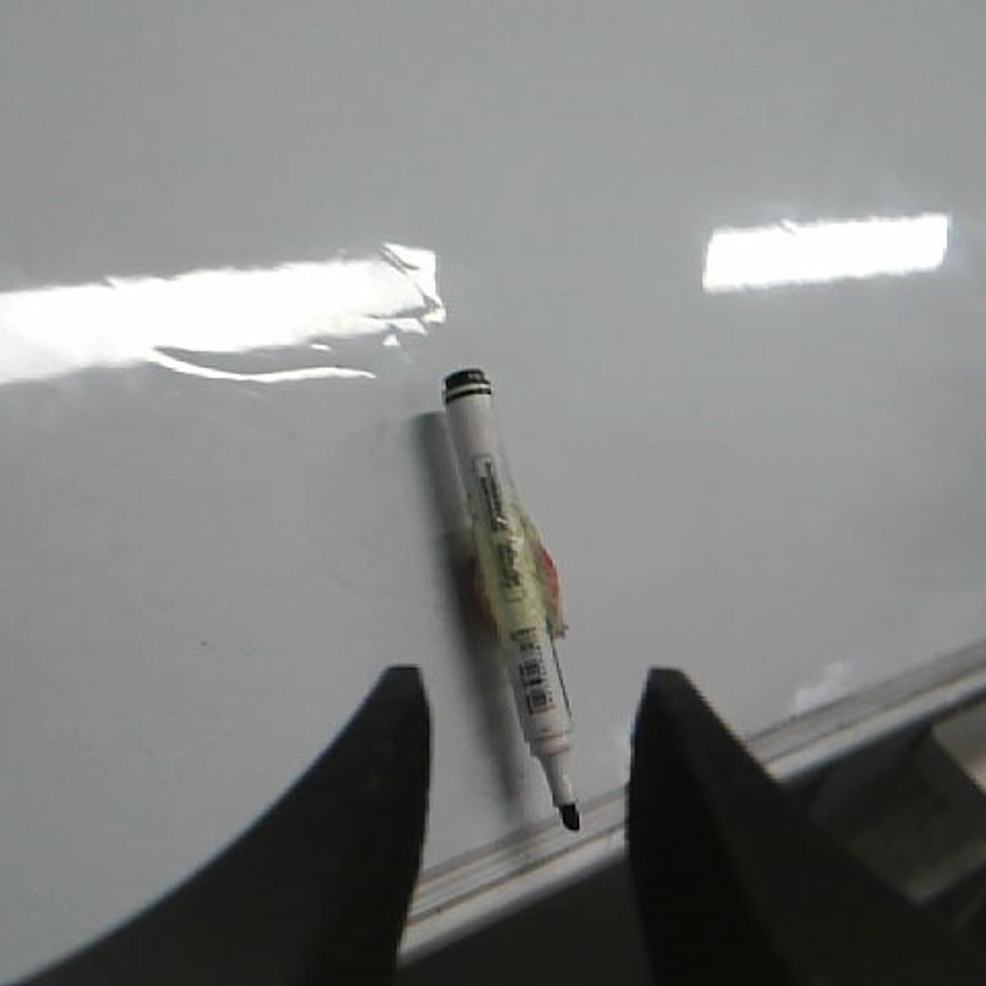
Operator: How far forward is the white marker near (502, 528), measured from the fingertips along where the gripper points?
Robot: About 18.1 cm along the axis.
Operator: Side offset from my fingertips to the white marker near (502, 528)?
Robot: 0.8 cm left, approximately.
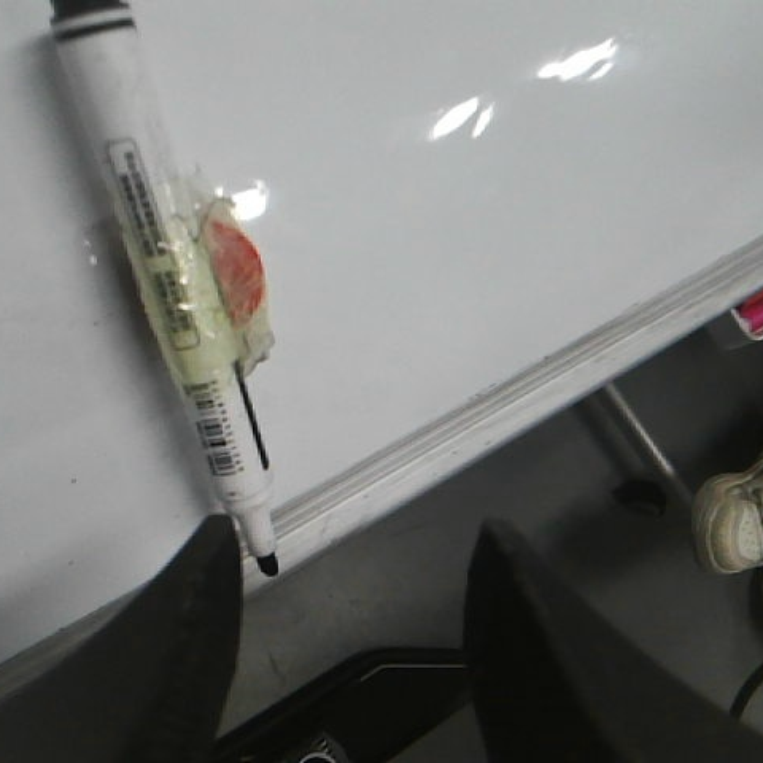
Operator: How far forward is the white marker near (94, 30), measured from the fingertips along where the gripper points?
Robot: About 7.2 cm along the axis.
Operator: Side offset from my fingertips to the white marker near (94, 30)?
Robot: 5.1 cm left, approximately.
